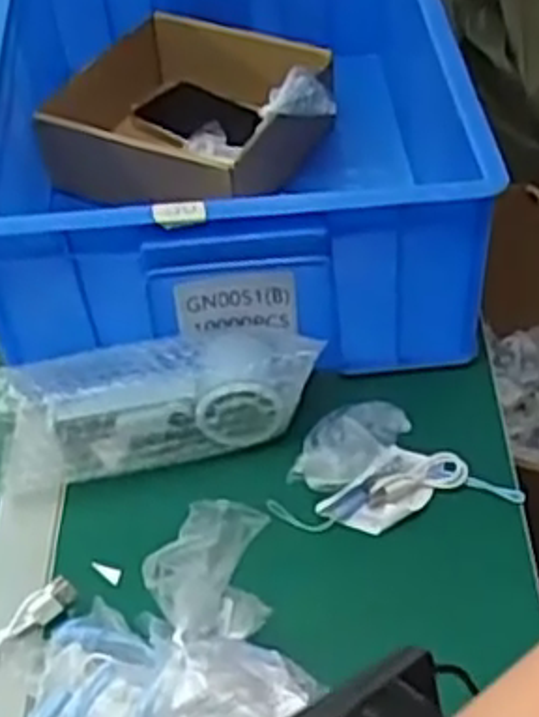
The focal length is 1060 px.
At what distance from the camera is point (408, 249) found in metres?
0.689

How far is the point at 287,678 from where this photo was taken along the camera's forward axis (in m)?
0.560

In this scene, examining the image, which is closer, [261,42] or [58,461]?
[58,461]

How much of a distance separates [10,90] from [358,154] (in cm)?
29.2

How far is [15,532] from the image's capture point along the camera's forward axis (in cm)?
69.2

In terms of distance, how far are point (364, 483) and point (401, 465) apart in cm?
3.0

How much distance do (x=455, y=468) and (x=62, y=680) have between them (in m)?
0.277

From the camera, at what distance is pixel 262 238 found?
0.657 meters

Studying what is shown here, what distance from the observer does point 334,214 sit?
65.4 cm

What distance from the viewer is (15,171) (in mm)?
895

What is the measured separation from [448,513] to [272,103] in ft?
1.249

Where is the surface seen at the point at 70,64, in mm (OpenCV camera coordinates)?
(-188, -280, 1045)

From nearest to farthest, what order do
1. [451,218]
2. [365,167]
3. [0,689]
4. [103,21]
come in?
1. [0,689]
2. [451,218]
3. [365,167]
4. [103,21]

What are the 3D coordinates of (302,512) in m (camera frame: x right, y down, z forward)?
(0.021, 0.098, 0.675)

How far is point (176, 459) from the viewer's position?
70.9 cm

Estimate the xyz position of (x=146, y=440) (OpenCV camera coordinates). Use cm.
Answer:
(-8.1, 5.5, 71.4)

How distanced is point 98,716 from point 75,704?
0.051ft

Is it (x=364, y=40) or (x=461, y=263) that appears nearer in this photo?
(x=461, y=263)

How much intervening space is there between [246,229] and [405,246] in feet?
0.353

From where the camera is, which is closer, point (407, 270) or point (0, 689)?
point (0, 689)

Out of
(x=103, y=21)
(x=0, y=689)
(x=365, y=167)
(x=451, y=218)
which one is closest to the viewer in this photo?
(x=0, y=689)

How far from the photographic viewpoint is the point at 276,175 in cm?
92.0

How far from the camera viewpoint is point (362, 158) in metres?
0.931
